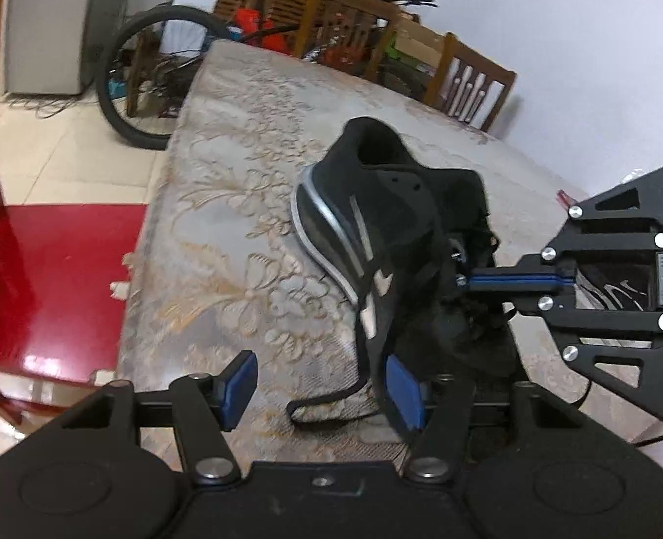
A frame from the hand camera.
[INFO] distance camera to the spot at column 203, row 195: 11.7 inches.
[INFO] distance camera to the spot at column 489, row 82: 52.0 inches.
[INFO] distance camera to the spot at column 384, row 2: 42.9 inches.
